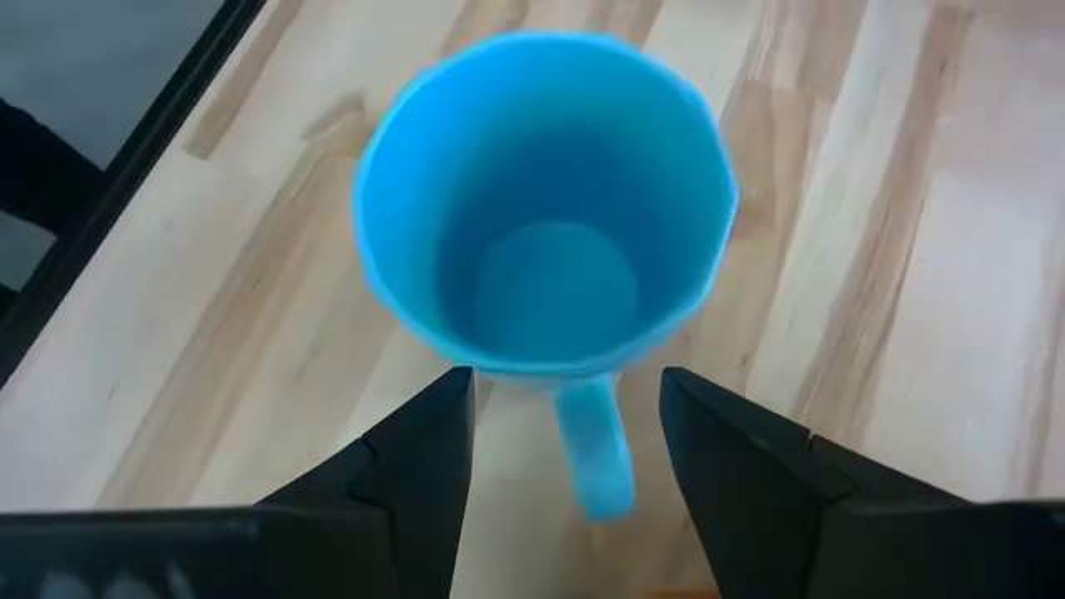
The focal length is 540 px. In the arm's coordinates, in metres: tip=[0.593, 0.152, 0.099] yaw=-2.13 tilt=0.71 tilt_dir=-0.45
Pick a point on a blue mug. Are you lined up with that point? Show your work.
Blue mug: at (546, 198)
Spot straight below the gripper: (582, 434)
Offset right in the picture ≈ -0.010 m
Offset up in the picture ≈ 0.080 m
Picture right, in the arm's axes = (cos(yaw), sin(yaw)) = (cos(-2.13), sin(-2.13)) = (-0.531, -0.848)
Picture up, in the arm's axes = (-sin(yaw), cos(yaw)) = (0.848, -0.531)
Move = offset right · picture right + offset up · picture up = -0.010 · (-0.531, -0.848) + 0.080 · (0.848, -0.531) = (0.073, -0.034) m
Target = tip + move = (0.593, 0.152) + (0.073, -0.034) = (0.666, 0.118) m
Distance to move = √(0.073² + (-0.034)²) = 0.081 m
Lined up (within 0.02 m)? 0.081 ≥ 0.02, so no
